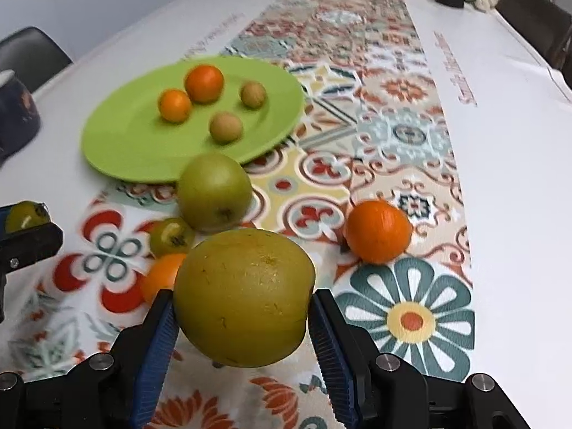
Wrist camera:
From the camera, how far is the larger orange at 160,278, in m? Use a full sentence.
Looking through the camera, the larger orange at 160,278 is about 0.17 metres away.
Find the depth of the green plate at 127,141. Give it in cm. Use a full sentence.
Relative to the camera, the green plate at 127,141 sits at a depth of 31 centimetres.
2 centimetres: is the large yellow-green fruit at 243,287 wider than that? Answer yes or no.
yes
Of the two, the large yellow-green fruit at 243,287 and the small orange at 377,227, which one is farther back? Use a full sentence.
For the large yellow-green fruit at 243,287 versus the small orange at 377,227, the deeper object is the small orange.
